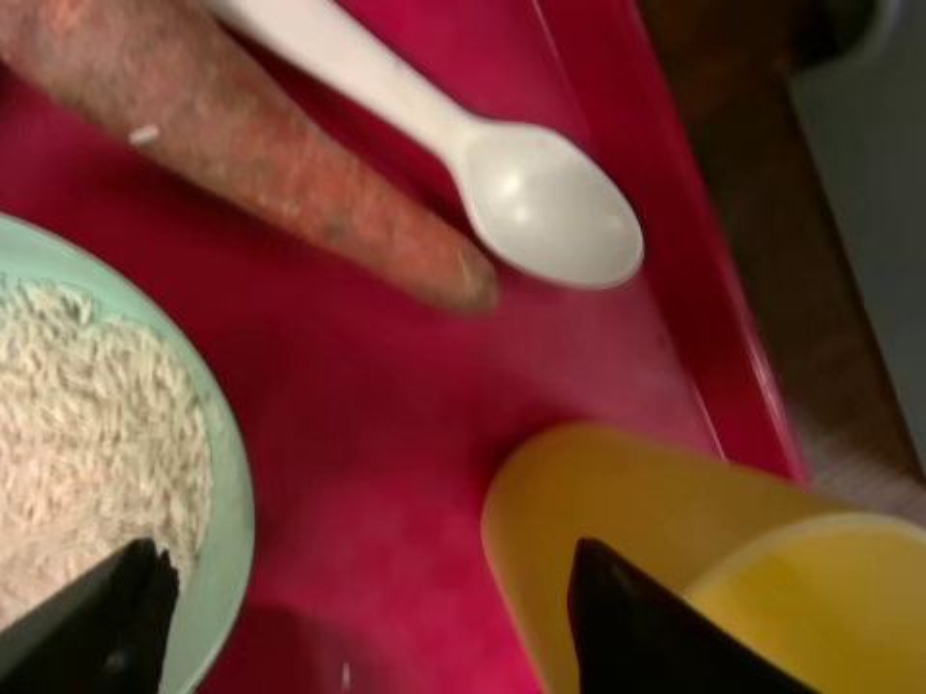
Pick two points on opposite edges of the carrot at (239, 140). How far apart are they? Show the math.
Actual size: about 2.6 cm
Edge pixels: (210, 192), (273, 81)
Apparent size = sqrt((273 - 210)^2 + (192 - 81)^2) = 128 px
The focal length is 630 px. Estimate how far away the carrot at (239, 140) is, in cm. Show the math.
Depth = focal length * actual size / apparent size = 630 * 2.6 / 128 = 12.8 cm
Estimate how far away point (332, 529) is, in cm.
17.7
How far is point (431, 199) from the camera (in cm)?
16.1
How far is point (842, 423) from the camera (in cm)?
20.4
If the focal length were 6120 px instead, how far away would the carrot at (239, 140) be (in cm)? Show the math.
Depth = focal length * actual size / apparent size = 6120 * 2.6 / 128 = 124.3 cm
